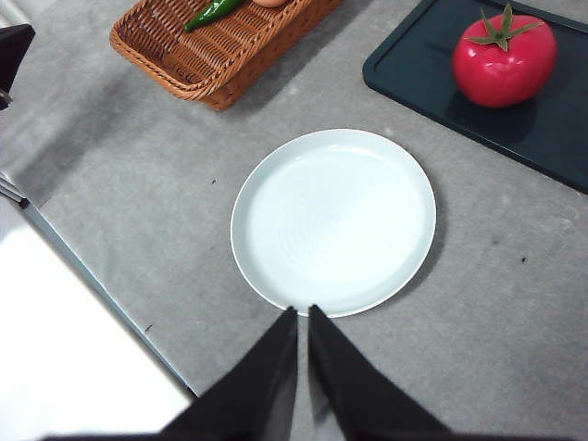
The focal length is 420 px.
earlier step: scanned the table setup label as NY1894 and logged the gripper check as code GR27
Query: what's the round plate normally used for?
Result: serving or eating food
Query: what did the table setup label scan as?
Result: NY1894
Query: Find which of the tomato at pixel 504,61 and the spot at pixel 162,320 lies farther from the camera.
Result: The spot at pixel 162,320.
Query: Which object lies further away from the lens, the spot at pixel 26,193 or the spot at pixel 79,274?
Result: The spot at pixel 26,193.
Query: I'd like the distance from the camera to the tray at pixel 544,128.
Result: 0.371 m.
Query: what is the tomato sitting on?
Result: the dark tray
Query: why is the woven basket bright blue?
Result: the woven basket isn't blue, it's brown.
